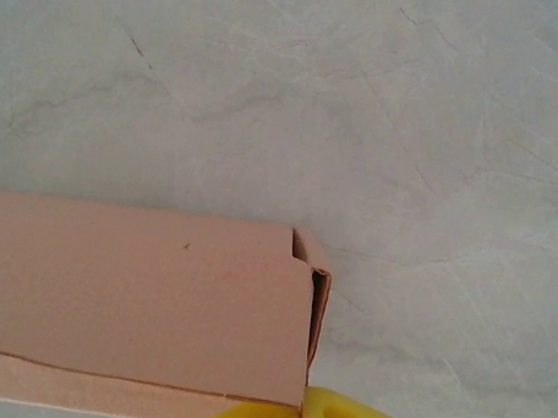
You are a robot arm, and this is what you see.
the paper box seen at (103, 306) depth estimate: 9.8 cm
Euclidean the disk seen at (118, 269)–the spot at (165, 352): Can't see any disk
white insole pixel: Not in the image
